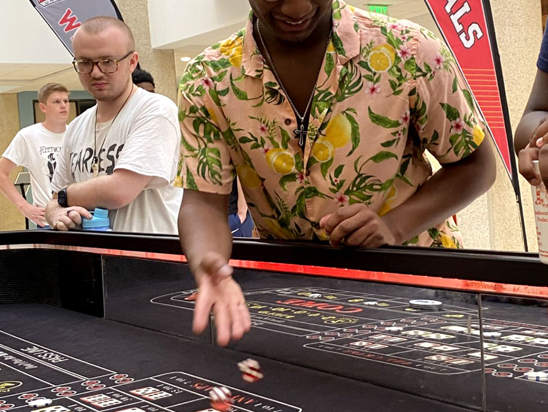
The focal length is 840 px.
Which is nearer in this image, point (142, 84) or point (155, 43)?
point (142, 84)

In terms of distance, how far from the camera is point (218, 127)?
61.9 inches

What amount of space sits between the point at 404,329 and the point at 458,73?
51 cm

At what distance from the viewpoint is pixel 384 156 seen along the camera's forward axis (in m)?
1.54

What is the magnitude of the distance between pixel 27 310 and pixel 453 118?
1.37m

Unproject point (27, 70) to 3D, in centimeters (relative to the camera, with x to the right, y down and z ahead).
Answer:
(-331, -182, 1123)

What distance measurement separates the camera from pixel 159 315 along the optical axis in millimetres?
1890

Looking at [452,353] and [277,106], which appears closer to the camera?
[452,353]

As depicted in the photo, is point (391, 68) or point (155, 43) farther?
point (155, 43)

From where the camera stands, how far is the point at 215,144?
1561mm

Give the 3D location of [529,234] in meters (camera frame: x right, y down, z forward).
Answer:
(1.84, 0.21, 6.04)

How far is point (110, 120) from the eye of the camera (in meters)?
2.78

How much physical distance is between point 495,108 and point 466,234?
2.10 meters

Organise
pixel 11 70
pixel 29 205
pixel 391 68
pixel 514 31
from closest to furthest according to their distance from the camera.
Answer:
pixel 391 68 < pixel 29 205 < pixel 514 31 < pixel 11 70

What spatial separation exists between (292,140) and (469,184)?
34 centimetres

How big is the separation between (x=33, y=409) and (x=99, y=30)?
63.5 inches

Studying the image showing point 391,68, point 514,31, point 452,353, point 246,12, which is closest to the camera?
point 452,353

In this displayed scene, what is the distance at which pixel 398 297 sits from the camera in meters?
1.37

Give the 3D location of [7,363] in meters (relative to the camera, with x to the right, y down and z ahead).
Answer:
(-0.54, 0.31, 1.69)

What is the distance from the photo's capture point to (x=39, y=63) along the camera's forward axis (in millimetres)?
10546

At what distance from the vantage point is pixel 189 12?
877 centimetres

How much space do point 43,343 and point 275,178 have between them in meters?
0.69

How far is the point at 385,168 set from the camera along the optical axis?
1554mm
